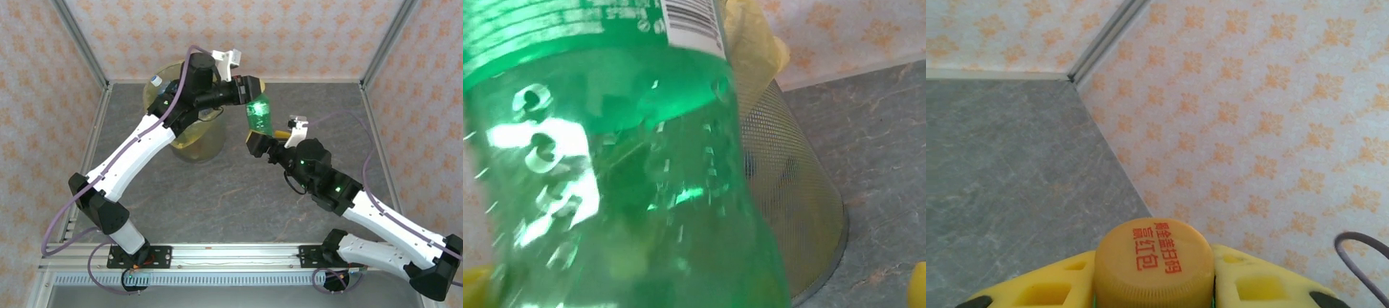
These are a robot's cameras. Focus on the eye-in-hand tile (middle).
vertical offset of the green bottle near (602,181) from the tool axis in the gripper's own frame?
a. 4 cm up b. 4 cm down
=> a.
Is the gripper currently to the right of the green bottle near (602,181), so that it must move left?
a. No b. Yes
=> b.
